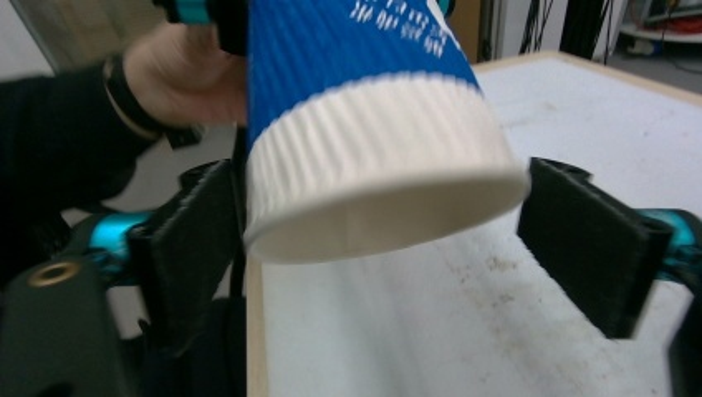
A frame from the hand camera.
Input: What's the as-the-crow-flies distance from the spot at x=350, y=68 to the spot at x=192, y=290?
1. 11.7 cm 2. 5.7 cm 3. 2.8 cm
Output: 2
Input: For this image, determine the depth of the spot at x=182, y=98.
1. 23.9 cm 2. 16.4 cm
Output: 1
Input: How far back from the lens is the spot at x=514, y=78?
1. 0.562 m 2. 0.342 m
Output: 1
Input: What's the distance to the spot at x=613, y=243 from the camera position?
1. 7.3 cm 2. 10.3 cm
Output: 1
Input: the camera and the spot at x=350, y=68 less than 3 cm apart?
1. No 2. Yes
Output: 1
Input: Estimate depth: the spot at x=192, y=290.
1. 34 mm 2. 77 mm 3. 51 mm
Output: 2
